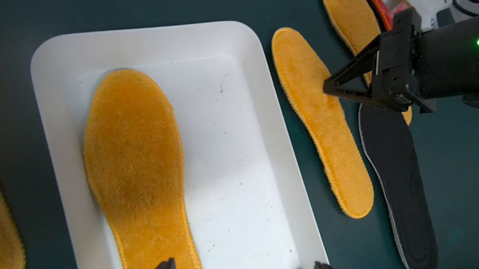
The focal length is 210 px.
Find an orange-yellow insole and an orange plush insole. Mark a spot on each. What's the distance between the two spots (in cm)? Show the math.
Orange-yellow insole: pixel (303, 71), depth ≈ 26.1 cm
Orange plush insole: pixel (132, 148), depth ≈ 18.4 cm
Difference in the image plane ≈ 19.0 cm
Depth difference = 26.1 − 18.4 = 7.7 cm
Straight-line distance = √(difference in the image plane² + depth difference²) = √(19.0² + 7.7²) = 20.5 cm
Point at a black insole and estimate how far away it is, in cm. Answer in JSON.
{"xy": [387, 144], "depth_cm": 28.8}
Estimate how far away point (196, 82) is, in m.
0.223
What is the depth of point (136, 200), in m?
0.180
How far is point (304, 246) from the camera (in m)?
0.219
